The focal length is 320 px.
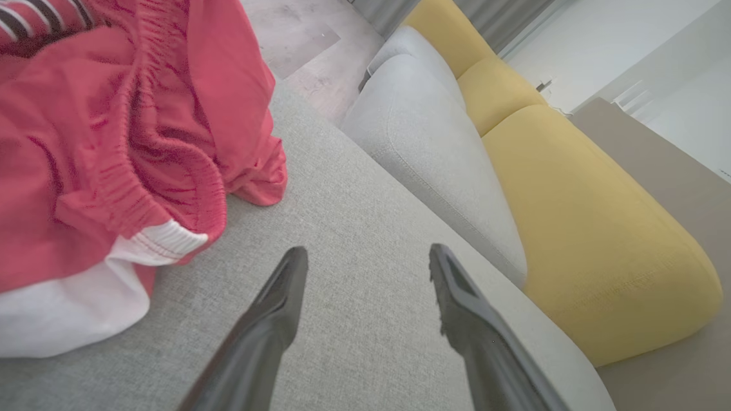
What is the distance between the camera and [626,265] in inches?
27.49

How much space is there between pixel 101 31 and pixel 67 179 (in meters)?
0.07

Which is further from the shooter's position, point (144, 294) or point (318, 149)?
point (318, 149)

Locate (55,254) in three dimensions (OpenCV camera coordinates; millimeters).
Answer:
(-122, 19, 118)

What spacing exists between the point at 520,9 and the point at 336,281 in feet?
12.92

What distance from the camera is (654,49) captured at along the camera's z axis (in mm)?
1552

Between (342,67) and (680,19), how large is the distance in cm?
176.2

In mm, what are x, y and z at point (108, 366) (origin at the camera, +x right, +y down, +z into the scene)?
(-108, 68, 124)

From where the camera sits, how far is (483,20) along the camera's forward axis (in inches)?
130.31

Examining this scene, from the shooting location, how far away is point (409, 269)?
306mm

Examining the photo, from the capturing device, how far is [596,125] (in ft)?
5.14

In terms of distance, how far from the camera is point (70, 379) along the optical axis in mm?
114

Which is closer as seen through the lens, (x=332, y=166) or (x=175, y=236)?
(x=175, y=236)

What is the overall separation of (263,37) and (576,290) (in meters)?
1.45

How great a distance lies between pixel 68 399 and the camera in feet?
0.36

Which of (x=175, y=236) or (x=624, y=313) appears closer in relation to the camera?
(x=175, y=236)

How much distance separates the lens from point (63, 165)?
0.415 feet
